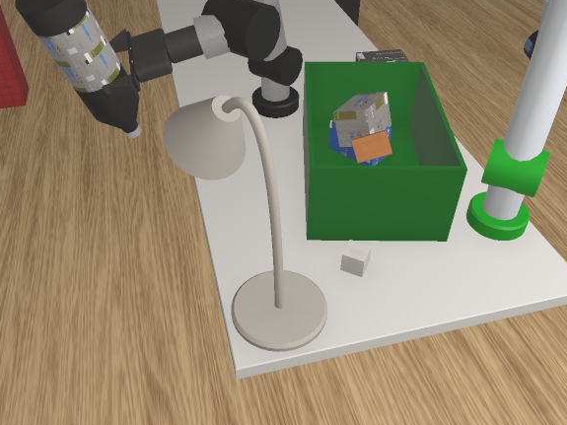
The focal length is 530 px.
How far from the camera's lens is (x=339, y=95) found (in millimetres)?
1212

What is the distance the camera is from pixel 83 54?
790 millimetres

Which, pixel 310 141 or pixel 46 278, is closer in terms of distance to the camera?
pixel 310 141

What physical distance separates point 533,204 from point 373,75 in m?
1.27

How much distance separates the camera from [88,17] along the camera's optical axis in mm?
772

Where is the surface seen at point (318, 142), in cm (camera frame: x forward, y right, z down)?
(122.8, 8.2, -16.1)

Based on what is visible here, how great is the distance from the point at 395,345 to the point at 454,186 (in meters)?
0.87

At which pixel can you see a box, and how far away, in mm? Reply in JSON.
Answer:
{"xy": [362, 116], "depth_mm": 1054}

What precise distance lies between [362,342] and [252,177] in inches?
17.64

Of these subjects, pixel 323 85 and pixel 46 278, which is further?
pixel 46 278

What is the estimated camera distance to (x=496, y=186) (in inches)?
37.76

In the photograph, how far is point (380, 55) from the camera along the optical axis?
4.512ft

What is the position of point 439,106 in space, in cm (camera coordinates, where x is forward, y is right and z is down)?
(102.7, 30.0, -20.3)

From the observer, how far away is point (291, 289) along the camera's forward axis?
0.89 meters

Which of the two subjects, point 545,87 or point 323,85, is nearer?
point 545,87

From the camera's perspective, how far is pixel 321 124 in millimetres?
1266

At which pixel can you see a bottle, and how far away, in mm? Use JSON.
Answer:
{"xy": [78, 47], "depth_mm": 779}

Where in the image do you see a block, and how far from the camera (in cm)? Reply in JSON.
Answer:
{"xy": [355, 257], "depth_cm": 91.5}

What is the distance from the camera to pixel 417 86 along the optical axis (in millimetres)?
1184

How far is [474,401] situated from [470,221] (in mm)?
742
